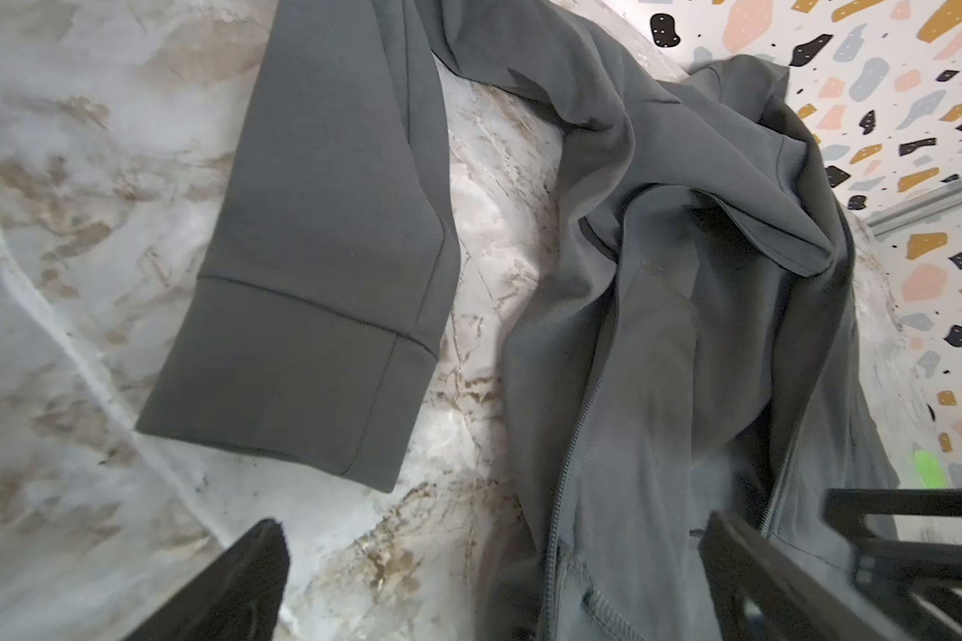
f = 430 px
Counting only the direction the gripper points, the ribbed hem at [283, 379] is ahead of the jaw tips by 6.4 centimetres.
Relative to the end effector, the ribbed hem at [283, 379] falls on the left.
